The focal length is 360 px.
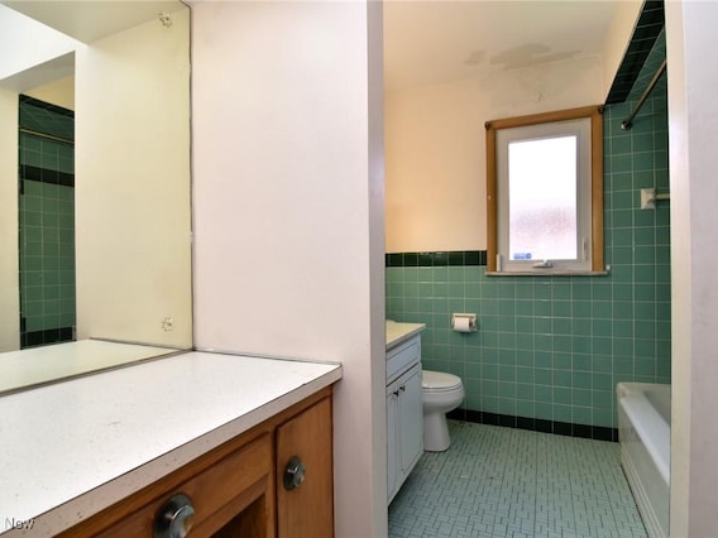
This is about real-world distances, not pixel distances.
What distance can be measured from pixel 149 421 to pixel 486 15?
231 cm

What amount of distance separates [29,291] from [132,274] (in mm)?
293

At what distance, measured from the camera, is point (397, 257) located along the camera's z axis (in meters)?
2.84

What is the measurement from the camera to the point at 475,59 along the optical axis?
2360 millimetres

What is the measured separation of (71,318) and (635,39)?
8.03 feet

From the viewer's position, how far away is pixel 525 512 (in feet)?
5.35

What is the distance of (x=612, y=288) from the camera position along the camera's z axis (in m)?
2.24

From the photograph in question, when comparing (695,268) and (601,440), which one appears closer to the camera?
(695,268)

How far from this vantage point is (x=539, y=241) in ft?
8.00

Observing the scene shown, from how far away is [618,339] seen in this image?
2.23m

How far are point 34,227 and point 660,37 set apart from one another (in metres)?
2.46

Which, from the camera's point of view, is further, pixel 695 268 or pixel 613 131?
pixel 613 131

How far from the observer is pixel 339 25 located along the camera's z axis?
102 cm

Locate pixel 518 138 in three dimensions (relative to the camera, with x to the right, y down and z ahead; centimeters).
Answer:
(110, -89, 247)

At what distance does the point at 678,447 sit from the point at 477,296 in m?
1.75

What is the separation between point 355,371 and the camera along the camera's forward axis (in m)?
1.01

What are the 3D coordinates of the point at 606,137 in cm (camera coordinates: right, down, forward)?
(155, -83, 225)

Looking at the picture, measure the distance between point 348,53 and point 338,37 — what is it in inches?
2.5

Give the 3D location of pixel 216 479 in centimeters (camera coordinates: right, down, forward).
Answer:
(-26, 38, 67)

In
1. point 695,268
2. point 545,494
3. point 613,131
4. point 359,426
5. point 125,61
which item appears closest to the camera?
point 695,268

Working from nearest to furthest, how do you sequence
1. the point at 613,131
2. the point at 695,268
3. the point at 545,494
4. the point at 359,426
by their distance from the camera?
the point at 695,268 < the point at 359,426 < the point at 545,494 < the point at 613,131

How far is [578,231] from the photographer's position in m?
2.34
